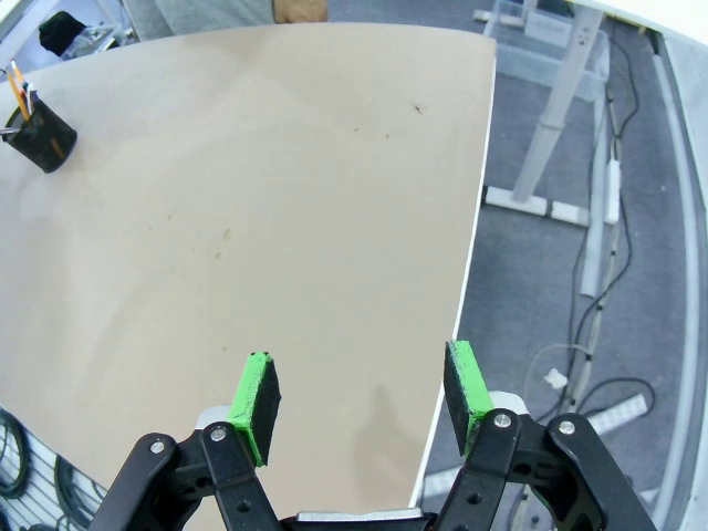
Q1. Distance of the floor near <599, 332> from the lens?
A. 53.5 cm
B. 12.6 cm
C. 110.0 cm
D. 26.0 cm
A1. C. 110.0 cm

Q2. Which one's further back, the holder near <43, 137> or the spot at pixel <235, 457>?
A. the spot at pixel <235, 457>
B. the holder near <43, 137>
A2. B. the holder near <43, 137>

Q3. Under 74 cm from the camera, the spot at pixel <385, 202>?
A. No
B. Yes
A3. B. Yes

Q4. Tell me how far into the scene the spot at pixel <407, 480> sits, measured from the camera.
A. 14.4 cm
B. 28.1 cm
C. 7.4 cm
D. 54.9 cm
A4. B. 28.1 cm

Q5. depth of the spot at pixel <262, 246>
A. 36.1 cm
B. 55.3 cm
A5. A. 36.1 cm

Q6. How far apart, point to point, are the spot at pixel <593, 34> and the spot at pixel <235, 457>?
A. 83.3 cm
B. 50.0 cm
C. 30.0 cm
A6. A. 83.3 cm

